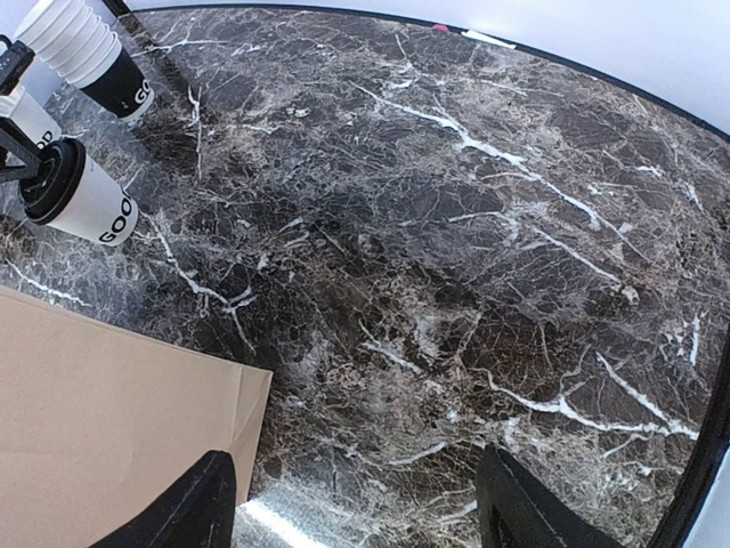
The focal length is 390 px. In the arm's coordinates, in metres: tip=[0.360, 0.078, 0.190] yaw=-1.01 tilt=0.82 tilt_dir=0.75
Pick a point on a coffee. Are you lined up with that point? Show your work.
Coffee: at (74, 196)
Spot straight below the gripper: (407, 433)
Gap right in the image ≈ -0.279 m
Gap up in the image ≈ 0.185 m
Image right, in the arm's axes = (cos(yaw), sin(yaw)) = (cos(-1.01), sin(-1.01)) = (0.532, -0.847)
Image up, in the arm's axes = (-sin(yaw), cos(yaw)) = (0.847, 0.532)
Move = gap right · image right + gap up · image up = -0.279 · (0.532, -0.847) + 0.185 · (0.847, 0.532) = (0.008, 0.335) m
New position = tip + move = (0.360, 0.078) + (0.008, 0.335) = (0.368, 0.413) m
Distance to move = √(0.008² + 0.335²) = 0.335 m
Lined up (within 0.02 m)? 0.335 ≥ 0.02, so no
